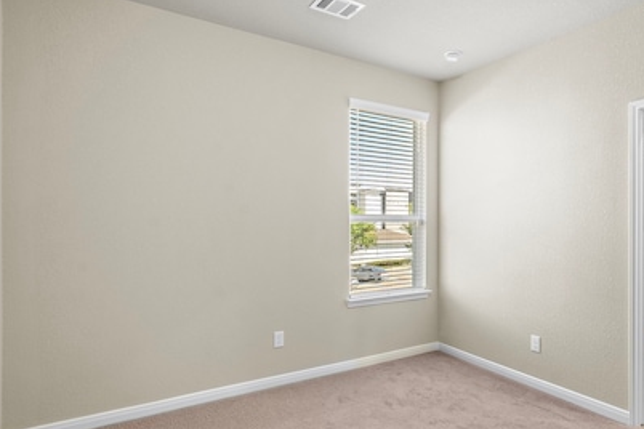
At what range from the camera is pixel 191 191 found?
10.7 feet

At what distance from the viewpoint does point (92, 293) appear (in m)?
2.99

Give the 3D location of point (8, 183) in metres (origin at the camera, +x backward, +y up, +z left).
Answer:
(-2.81, 0.18, 1.76)

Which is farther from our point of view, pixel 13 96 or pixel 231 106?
pixel 231 106

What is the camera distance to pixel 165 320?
3.19 meters

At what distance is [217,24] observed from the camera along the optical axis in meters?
3.36

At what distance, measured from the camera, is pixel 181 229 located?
10.6 feet

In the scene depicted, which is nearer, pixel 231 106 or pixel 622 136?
pixel 622 136

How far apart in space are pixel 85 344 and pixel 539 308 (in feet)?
10.4

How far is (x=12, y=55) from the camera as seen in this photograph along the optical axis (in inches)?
111

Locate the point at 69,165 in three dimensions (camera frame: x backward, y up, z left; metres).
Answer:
(-2.94, 0.30, 1.51)

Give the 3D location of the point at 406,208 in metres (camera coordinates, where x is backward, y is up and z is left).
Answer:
(-4.25, 0.05, -0.85)

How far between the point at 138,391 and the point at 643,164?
3656 millimetres

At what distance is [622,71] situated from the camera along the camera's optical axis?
105 inches

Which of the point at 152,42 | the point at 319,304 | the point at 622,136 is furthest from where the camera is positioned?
the point at 319,304

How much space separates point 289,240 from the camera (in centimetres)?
361

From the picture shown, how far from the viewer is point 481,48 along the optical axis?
343 cm

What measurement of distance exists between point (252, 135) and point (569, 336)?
283cm

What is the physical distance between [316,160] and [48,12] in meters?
1.93

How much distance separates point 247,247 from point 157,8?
1.75 meters

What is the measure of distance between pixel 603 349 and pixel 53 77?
3.95m

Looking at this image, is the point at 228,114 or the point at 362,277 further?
the point at 362,277

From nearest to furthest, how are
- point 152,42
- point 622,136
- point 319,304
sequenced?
1. point 622,136
2. point 152,42
3. point 319,304
